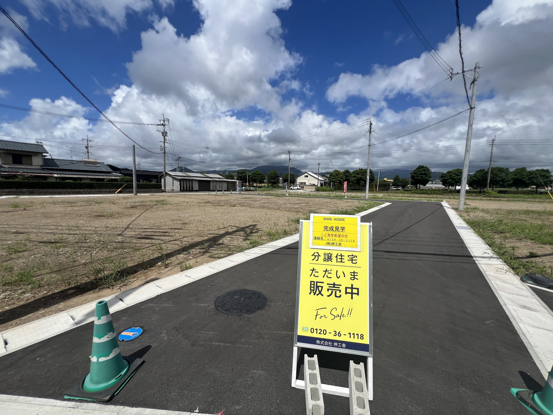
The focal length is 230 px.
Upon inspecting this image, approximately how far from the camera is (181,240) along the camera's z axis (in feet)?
25.3

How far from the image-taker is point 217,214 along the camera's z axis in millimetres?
14422

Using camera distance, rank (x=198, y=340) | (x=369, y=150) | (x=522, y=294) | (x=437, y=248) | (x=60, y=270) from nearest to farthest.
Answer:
(x=198, y=340) < (x=522, y=294) < (x=60, y=270) < (x=437, y=248) < (x=369, y=150)

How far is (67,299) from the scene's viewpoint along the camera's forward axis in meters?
3.97

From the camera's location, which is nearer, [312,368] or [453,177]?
[312,368]

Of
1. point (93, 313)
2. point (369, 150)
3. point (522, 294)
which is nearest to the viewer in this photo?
point (93, 313)

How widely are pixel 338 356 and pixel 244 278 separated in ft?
8.22

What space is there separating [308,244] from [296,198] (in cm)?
2833

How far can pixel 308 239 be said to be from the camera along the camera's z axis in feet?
8.73

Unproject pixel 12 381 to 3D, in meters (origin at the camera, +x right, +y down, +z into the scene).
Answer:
(-2.63, 1.73, 2.28)

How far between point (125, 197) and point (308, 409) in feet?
101

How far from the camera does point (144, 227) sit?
977 centimetres

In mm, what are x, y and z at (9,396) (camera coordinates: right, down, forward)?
(-2470, 1751, 2121)

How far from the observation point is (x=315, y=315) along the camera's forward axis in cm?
247

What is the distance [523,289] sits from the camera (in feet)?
14.6

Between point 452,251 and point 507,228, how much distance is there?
5815 millimetres

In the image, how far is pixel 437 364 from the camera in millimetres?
2559

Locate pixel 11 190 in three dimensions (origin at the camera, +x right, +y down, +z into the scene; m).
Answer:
(-29.01, -1.81, 25.09)

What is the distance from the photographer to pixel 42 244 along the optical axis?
270 inches

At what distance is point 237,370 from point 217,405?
0.39 m

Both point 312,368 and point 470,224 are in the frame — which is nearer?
point 312,368

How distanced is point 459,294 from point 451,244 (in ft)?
14.5

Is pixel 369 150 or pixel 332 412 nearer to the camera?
pixel 332 412
